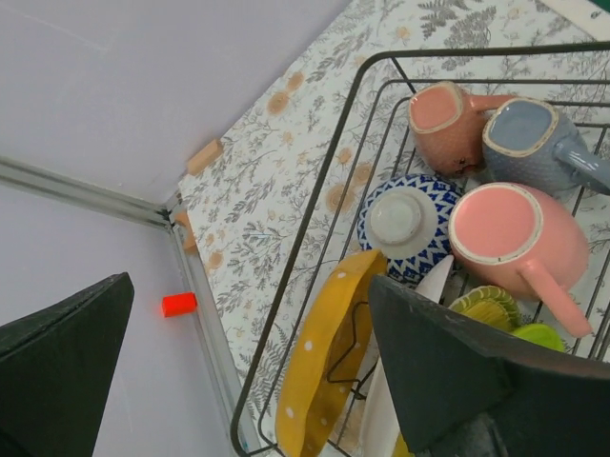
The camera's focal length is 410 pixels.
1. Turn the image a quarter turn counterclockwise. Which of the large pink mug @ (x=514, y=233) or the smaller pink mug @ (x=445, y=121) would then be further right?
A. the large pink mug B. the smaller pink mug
A
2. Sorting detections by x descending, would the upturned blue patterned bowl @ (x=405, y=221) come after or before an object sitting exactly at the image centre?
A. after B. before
B
